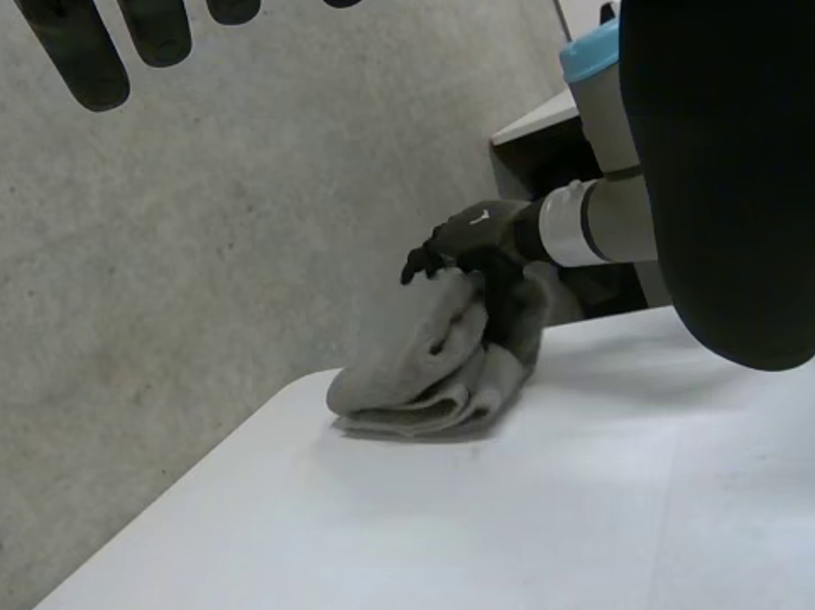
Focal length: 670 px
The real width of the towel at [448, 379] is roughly 99 mm.
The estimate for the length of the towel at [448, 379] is 210 mm.
